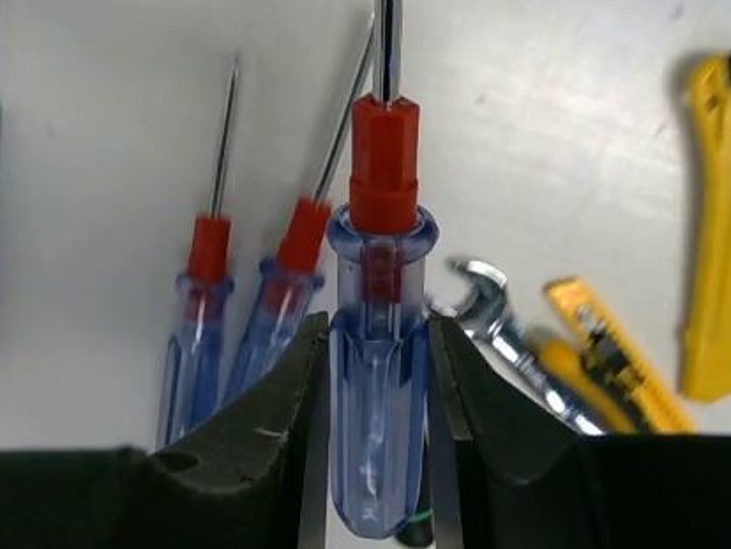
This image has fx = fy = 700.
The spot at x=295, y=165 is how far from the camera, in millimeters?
Around 242 mm.

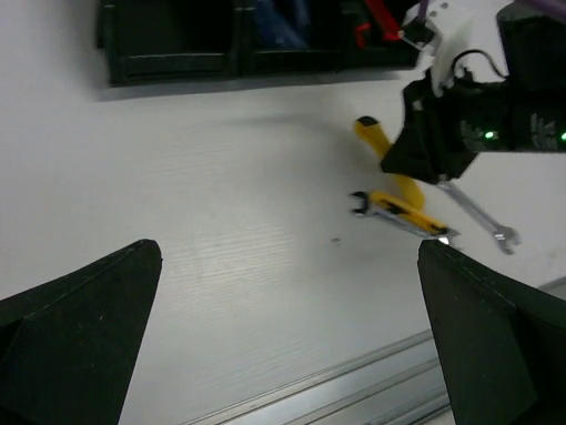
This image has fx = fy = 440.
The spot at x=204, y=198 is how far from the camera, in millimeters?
Around 403 mm.

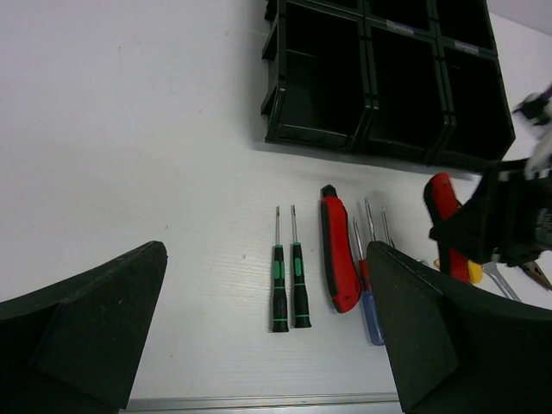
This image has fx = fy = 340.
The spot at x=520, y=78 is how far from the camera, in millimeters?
Around 654 mm.

